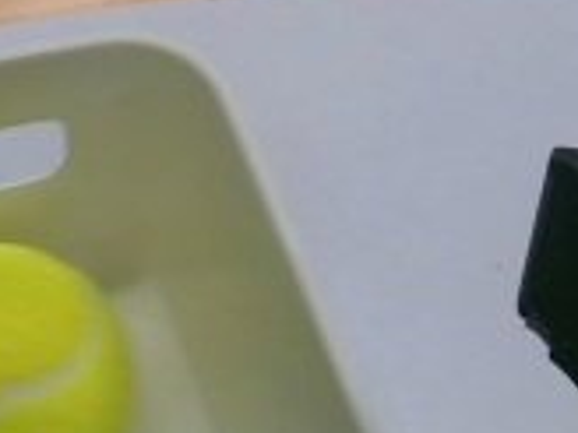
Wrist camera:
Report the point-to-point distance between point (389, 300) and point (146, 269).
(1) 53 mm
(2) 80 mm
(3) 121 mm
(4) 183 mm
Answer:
2
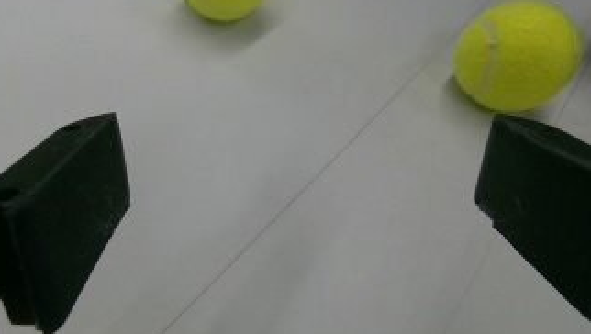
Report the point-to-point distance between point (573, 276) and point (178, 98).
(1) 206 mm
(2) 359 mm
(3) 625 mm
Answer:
1
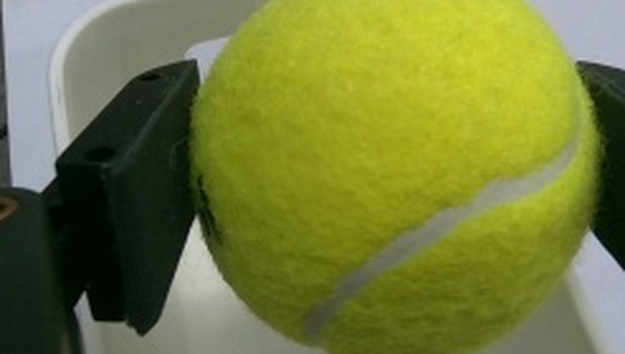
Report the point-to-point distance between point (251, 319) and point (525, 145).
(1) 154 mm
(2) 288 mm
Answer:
1
